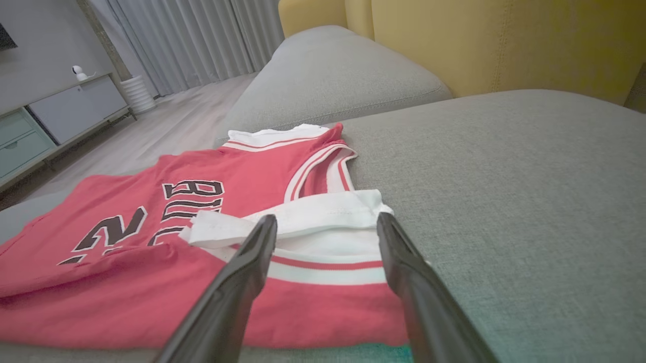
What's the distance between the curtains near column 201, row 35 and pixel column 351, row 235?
393cm.
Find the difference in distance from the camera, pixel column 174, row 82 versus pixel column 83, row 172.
172cm.
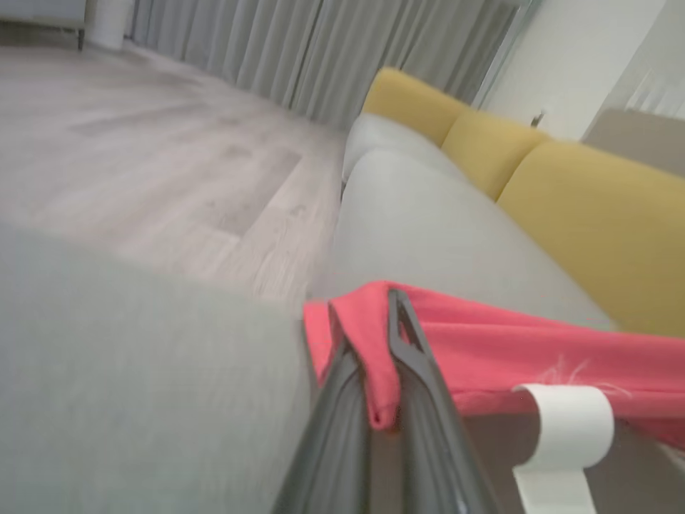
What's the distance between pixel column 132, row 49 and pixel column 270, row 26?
110cm.
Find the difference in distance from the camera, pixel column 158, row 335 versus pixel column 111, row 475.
8cm.
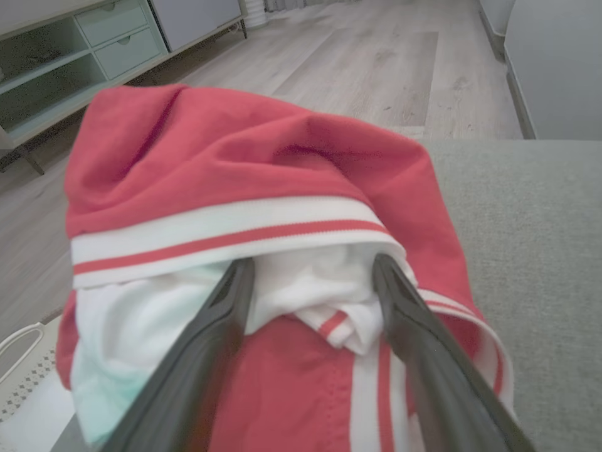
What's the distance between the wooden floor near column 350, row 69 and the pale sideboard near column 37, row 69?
140cm.
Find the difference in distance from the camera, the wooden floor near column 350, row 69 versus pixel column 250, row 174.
149cm.
